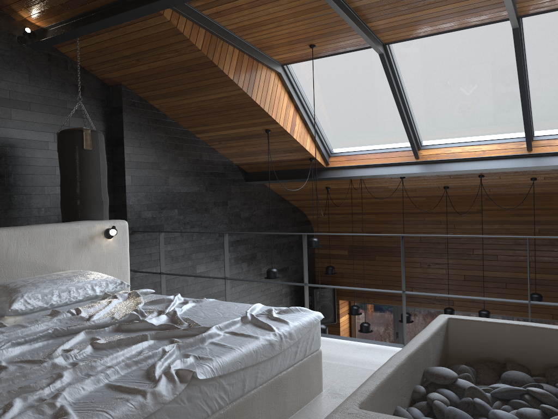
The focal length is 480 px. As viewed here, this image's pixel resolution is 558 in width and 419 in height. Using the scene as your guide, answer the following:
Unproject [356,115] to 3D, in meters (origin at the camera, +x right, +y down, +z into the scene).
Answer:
(1.02, -1.21, 6.34)

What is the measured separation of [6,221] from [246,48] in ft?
9.85

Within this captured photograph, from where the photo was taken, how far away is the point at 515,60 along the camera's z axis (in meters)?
5.01

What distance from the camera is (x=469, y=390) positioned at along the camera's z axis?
1976mm

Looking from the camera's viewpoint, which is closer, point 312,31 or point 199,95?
point 312,31

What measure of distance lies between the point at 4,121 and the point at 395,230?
635 centimetres

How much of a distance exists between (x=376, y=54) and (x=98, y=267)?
149 inches

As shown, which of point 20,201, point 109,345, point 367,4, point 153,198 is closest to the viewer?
point 109,345

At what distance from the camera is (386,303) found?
8853mm

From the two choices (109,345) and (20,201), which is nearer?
(109,345)

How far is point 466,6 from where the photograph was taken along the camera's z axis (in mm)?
4392

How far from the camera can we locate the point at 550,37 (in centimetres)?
470

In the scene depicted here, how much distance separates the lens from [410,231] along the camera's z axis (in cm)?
854

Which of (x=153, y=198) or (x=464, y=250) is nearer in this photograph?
(x=153, y=198)

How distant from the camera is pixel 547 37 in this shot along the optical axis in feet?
15.5

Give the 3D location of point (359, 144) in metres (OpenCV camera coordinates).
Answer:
(1.12, -0.89, 6.76)

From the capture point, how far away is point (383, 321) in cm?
939

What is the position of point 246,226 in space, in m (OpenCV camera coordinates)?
(-0.52, 0.28, 7.64)

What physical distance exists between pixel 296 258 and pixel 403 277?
5016 mm

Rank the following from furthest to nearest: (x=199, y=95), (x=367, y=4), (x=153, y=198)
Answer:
(x=153, y=198), (x=199, y=95), (x=367, y=4)

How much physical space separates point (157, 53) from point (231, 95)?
0.94m

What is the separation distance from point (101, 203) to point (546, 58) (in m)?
4.64

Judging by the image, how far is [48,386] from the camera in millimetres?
1607
